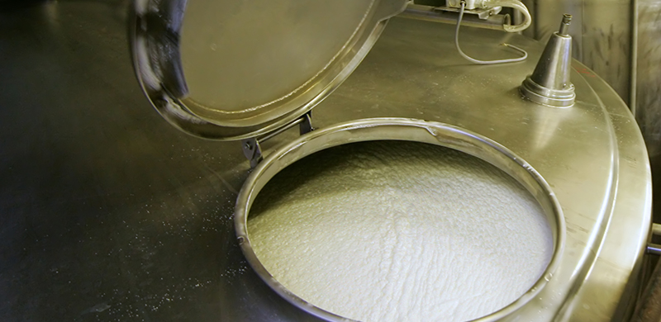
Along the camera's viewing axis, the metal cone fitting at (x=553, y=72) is 101.2 centimetres out.
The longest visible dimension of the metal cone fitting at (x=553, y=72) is 18.0 centimetres.
